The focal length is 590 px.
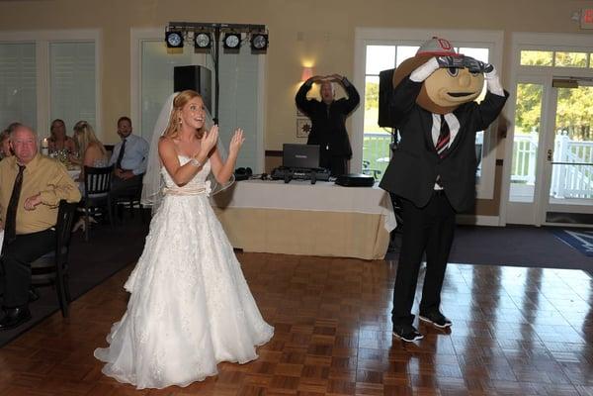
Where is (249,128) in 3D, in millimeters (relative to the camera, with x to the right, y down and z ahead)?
(-672, -997, 8430)

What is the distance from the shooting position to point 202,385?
3041 millimetres

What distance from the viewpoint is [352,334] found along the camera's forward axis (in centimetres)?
382

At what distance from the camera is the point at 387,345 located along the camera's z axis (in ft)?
12.0

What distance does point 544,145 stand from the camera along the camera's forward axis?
8.18m

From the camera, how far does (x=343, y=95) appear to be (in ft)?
26.8

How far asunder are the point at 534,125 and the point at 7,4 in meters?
7.86

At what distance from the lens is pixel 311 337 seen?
12.3ft

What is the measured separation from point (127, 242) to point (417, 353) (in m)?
3.86

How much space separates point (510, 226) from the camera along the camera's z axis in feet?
27.0

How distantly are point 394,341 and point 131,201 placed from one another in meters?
4.50

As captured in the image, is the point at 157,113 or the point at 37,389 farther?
the point at 157,113

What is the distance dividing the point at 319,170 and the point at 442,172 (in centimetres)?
234

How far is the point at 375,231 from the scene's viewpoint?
562cm

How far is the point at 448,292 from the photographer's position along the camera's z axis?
4.80 metres

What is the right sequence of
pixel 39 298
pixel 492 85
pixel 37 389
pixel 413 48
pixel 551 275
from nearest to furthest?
pixel 37 389, pixel 492 85, pixel 39 298, pixel 551 275, pixel 413 48

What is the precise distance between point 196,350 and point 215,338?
0.75 ft

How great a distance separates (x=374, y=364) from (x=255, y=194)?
269 centimetres

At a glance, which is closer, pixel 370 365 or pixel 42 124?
pixel 370 365

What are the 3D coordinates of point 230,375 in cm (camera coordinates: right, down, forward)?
(-35, 95, 316)

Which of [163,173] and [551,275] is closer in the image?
[163,173]

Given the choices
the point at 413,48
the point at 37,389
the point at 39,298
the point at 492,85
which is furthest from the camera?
the point at 413,48

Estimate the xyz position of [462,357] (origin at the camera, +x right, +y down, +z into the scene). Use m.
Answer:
(0.98, 0.95, 3.49)
